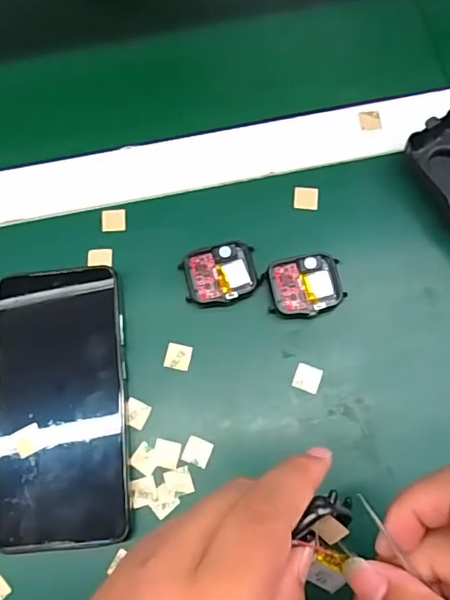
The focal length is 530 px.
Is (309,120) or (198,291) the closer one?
(198,291)

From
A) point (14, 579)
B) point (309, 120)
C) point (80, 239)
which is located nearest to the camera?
point (14, 579)

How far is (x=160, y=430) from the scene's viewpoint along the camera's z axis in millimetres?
322

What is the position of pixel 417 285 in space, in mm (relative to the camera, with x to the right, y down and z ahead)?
(124, -9, 346)

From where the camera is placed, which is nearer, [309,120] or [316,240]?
[316,240]

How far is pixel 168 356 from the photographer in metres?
0.33

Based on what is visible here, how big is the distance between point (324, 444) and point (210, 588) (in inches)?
6.16

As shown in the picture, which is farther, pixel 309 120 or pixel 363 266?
pixel 309 120

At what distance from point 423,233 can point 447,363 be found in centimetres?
8.7

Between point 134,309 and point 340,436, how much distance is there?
15.1 cm

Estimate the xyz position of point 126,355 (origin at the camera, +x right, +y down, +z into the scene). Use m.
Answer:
(-0.063, 0.035, 0.335)

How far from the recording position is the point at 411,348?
33.1 centimetres

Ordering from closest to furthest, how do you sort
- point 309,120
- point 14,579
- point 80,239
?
point 14,579 < point 80,239 < point 309,120

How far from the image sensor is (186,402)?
0.33 metres

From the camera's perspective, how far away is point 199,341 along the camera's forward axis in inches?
13.18

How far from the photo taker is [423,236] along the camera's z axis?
0.35m

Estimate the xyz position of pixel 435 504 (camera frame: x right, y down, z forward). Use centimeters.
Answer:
(8.1, 7.9, 20.5)

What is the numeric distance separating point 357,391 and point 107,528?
0.17 m

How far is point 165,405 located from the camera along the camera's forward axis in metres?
0.33

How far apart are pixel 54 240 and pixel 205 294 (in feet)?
0.36

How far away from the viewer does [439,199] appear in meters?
0.36

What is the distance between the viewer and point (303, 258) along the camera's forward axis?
1.109ft

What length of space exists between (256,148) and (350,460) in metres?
0.22
